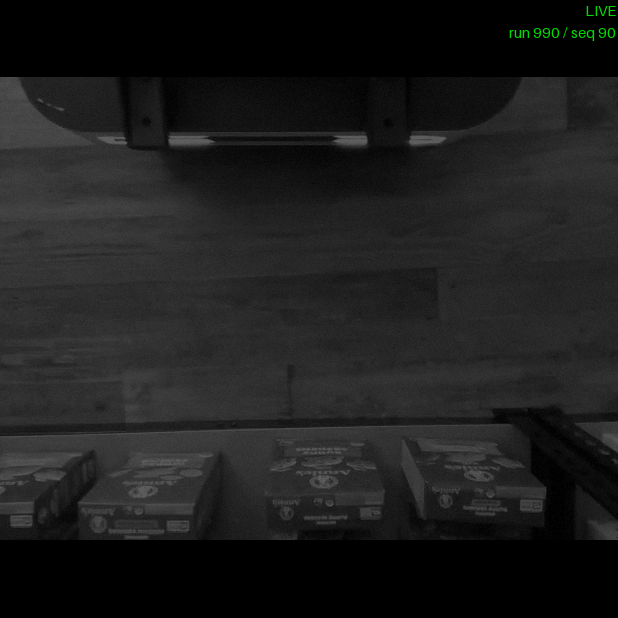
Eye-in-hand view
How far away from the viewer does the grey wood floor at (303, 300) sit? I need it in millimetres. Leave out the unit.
962

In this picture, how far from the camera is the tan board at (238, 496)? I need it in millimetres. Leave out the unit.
928

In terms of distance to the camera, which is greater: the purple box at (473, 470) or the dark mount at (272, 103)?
purple box

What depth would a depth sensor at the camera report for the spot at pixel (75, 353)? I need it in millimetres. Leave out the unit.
974

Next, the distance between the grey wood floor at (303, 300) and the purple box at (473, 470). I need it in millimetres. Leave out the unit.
357

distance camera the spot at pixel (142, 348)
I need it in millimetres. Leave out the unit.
972

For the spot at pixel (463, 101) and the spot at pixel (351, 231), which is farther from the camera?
spot at pixel (351, 231)

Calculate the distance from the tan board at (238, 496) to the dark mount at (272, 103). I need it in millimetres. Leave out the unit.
585

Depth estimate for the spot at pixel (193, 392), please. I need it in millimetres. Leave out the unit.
980

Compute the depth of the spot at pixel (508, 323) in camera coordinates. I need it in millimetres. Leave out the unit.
968

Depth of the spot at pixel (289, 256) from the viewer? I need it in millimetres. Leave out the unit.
953

